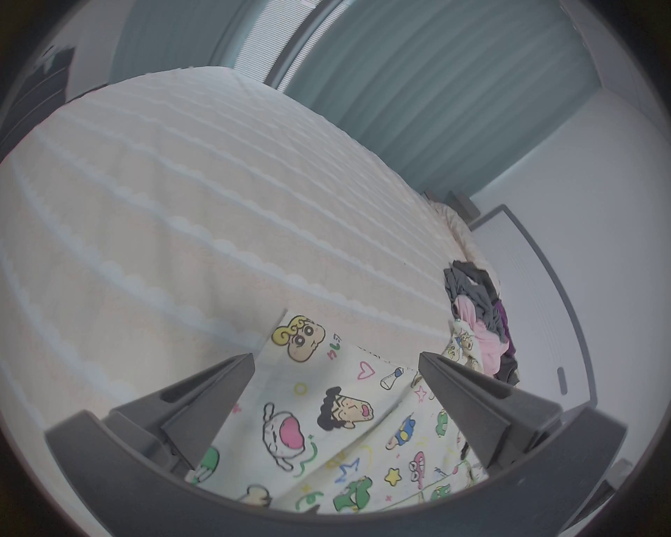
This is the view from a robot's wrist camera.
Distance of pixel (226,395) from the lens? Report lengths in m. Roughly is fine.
0.06

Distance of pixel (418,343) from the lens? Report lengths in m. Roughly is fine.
0.28

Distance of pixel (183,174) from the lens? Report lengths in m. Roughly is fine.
0.18

